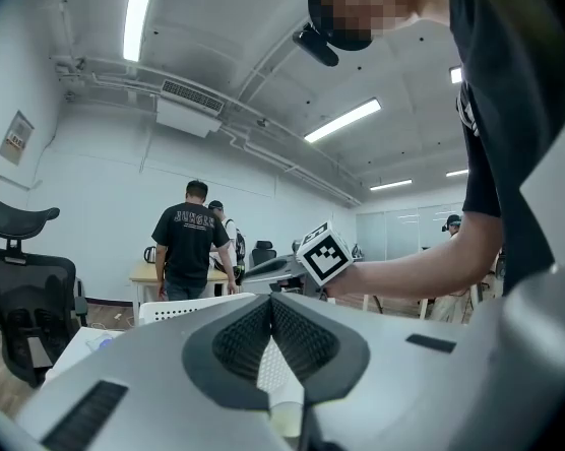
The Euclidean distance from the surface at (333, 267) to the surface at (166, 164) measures 2.93m.
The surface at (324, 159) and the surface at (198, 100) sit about 3.66m from each other.
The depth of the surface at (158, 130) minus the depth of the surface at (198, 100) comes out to 0.33m.
